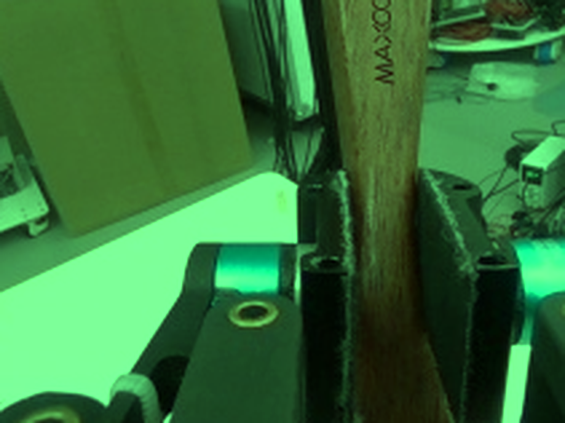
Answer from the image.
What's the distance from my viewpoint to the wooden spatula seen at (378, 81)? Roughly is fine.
Somewhere near 0.1m.
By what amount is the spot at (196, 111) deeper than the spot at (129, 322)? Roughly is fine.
1.5m farther.
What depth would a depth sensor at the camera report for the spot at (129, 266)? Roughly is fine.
0.7m from the camera.
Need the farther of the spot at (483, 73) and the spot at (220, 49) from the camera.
The more distant is the spot at (483, 73).
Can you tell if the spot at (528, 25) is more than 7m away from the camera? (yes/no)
No.
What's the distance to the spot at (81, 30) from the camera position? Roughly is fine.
Somewhere near 1.9m.
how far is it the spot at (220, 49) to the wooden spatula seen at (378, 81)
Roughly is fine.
Approximately 2.1m.
